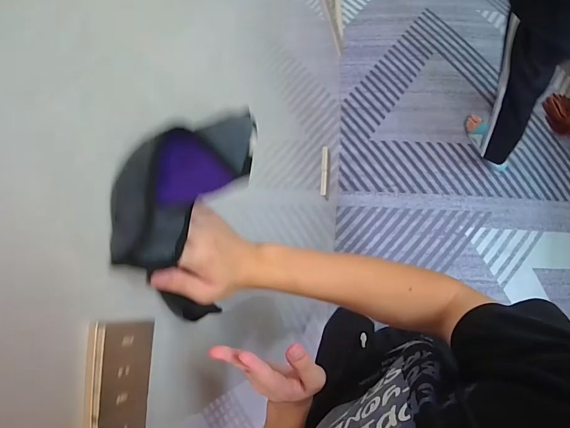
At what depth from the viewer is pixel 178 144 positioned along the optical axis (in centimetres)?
30.2

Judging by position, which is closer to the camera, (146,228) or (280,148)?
(146,228)

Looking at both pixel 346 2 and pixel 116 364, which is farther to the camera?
pixel 346 2

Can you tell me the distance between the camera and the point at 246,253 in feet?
1.349

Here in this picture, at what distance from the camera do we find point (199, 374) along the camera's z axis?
0.470m

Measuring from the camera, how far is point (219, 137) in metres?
0.333

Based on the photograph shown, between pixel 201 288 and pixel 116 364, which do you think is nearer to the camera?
pixel 116 364

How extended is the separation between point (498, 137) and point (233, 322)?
119.4cm

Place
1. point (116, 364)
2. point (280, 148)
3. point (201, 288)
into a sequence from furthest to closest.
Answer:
point (280, 148) > point (201, 288) > point (116, 364)

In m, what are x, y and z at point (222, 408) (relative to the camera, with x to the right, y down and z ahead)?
(-0.118, 0.400, 0.708)

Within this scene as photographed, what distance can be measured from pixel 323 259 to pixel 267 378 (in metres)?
0.140

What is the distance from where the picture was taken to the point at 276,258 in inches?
16.31

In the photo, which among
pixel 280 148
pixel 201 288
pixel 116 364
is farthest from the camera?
pixel 280 148

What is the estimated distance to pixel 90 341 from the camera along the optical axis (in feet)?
0.876

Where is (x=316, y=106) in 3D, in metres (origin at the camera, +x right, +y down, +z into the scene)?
(0.161, -0.512, 1.780)

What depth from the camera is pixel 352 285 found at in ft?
1.327

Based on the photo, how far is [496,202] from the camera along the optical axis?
4.827 ft

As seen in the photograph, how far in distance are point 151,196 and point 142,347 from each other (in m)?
0.152

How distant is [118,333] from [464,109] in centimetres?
170.8

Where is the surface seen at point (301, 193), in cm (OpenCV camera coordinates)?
(7.3, -9.0, 173.4)

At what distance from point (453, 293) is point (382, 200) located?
126.1cm

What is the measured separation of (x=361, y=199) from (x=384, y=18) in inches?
37.98

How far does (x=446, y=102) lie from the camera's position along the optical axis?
158.9 centimetres
